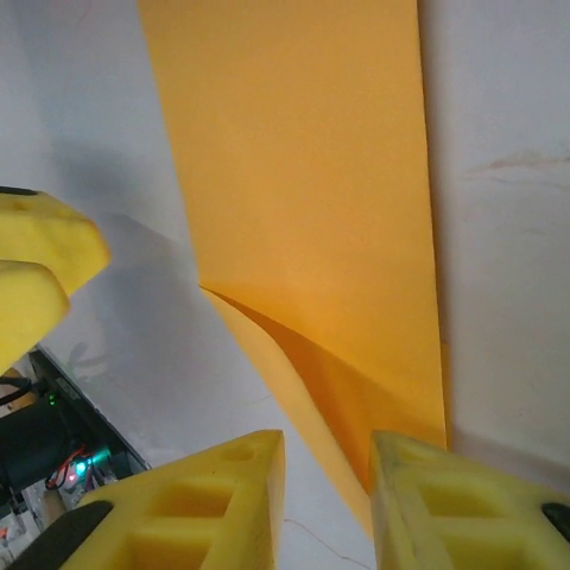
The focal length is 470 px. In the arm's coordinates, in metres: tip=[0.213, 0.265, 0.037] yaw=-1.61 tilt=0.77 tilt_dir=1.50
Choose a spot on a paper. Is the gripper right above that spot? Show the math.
Paper: pixel (292, 100)
Where the gripper would land: (403, 393)
Offset right in the image: about -0.035 m
Offset up in the image: about 0.063 m
Image right, in the arm's axes = (cos(yaw), sin(yaw)) = (cos(-1.61), sin(-1.61)) = (-0.039, -0.999)
Image up, in the arm's axes = (-sin(yaw), cos(yaw)) = (0.999, -0.039)
Move = offset right * image right + offset up * image up = -0.035 * (-0.039, -0.999) + 0.063 * (0.999, -0.039) = (0.064, 0.033) m
New position = tip + move = (0.213, 0.265) + (0.064, 0.033) = (0.277, 0.298) m
Length of the move = sqrt(0.064^2 + 0.033^2) = 0.072 m
Lined up (within 0.02 m)? 0.072 >= 0.02, so no
